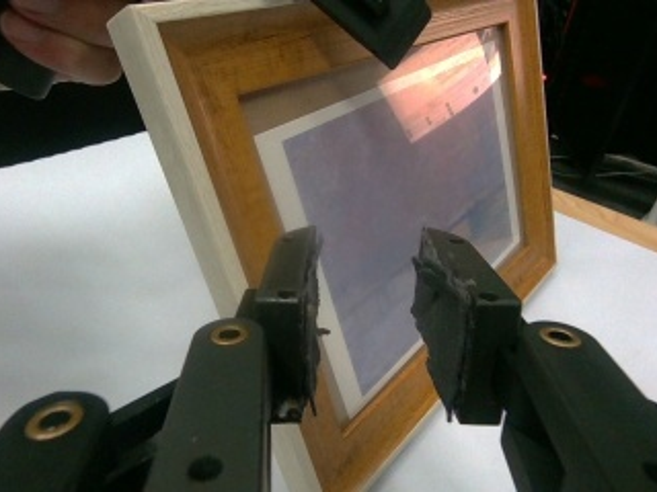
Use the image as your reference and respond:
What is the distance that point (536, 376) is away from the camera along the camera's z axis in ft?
0.21

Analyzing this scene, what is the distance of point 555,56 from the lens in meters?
1.85

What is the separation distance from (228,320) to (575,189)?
1966mm

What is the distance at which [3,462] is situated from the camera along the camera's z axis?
1.89 inches

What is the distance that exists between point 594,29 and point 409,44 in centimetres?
192.9

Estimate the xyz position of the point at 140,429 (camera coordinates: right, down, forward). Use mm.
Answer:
(-28, 27, 65)

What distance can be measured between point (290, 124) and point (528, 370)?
4.81 inches

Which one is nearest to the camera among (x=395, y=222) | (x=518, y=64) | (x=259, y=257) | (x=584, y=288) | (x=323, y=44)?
(x=259, y=257)

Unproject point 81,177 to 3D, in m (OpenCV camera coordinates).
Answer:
(-0.241, -0.067, 0.429)

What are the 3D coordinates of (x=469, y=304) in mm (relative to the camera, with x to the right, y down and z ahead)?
(24, 10, 76)

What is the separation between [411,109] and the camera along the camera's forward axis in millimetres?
213

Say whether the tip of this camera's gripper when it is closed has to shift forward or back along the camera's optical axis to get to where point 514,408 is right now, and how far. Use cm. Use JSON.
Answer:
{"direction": "back", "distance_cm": 4.0}

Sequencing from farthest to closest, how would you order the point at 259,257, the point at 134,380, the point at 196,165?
1. the point at 134,380
2. the point at 259,257
3. the point at 196,165

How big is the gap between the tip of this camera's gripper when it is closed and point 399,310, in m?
0.11

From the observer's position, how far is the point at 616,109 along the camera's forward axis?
141.0cm

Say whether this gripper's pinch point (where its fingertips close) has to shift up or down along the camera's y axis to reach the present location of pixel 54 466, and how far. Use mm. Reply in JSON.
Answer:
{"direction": "down", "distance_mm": 18}

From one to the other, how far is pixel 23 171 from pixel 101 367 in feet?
0.95

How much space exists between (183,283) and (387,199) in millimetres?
175

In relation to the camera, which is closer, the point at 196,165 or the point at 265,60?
the point at 196,165

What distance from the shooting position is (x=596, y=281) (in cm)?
33.0

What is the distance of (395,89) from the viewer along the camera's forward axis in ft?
0.66

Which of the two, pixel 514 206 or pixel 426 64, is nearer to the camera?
pixel 426 64

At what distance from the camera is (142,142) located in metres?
0.50

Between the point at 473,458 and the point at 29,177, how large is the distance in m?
0.45

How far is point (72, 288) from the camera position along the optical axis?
1.002 feet

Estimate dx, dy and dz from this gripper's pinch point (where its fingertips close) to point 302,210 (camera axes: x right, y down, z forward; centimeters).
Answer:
(-1.7, -2.0, 5.7)

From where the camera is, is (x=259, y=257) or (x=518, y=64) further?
(x=518, y=64)
